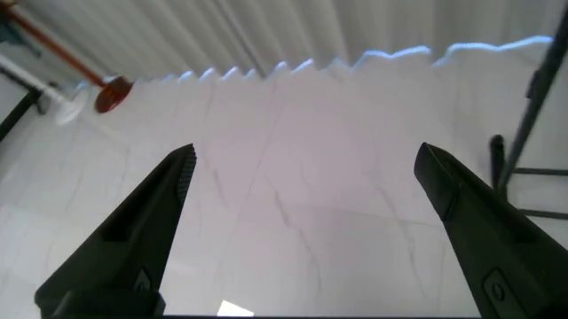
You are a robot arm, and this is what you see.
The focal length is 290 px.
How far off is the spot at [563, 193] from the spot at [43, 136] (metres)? Straight line: 3.504 m.
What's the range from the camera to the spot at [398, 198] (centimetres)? The spot at [398, 198] sits about 106.5 cm away.
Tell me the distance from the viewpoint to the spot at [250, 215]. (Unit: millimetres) Roughly 1283 mm.
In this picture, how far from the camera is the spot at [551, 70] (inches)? 20.0 in from the camera.
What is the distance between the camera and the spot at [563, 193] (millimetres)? 872 mm, roughly.
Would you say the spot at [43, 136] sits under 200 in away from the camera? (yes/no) Yes
